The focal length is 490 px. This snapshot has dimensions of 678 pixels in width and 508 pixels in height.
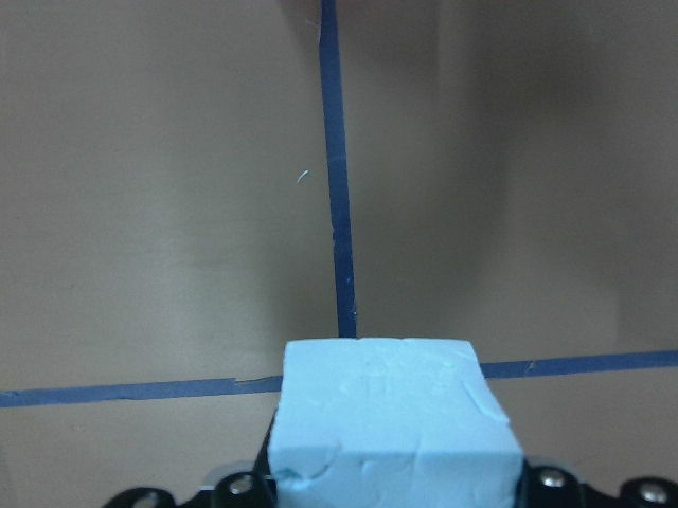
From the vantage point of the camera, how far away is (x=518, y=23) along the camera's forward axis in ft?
0.776

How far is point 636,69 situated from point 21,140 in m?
0.309

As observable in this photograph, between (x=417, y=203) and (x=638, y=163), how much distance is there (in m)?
0.114

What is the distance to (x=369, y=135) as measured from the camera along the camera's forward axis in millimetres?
248

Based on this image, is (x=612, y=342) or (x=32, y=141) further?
(x=612, y=342)

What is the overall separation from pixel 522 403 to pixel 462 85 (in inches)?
7.00

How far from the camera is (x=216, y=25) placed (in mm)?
236

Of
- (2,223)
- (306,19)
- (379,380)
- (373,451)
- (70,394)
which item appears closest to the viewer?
(373,451)

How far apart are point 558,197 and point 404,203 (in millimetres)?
80

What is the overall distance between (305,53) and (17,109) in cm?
14.7

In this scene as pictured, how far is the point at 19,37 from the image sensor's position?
0.778 ft

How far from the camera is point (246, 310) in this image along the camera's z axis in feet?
0.877

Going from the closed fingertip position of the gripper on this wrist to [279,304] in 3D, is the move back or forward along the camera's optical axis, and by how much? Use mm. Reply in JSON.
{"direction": "forward", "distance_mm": 106}

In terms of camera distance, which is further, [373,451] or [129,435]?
[129,435]

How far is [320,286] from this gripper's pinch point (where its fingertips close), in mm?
115

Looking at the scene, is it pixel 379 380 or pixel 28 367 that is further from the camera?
pixel 28 367

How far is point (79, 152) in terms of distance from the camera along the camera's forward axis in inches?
9.81

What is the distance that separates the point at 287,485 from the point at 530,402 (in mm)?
209

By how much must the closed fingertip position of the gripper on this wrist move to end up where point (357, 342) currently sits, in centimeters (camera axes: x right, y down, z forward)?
(-0.7, -2.9, 0.0)

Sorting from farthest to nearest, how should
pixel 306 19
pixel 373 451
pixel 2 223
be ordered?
1. pixel 2 223
2. pixel 306 19
3. pixel 373 451

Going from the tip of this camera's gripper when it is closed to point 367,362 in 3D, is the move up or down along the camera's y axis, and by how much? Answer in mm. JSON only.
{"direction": "up", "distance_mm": 25}

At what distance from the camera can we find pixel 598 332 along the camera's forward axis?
270 millimetres

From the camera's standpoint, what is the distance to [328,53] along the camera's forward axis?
23.9cm

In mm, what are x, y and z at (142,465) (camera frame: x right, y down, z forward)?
(-117, 123, 287)

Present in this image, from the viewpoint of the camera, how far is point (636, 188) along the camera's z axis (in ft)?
0.831

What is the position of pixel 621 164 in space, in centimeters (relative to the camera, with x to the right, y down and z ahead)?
(14.3, -4.7, 25.1)

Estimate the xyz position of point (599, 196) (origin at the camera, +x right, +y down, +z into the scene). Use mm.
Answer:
(133, -31, 254)
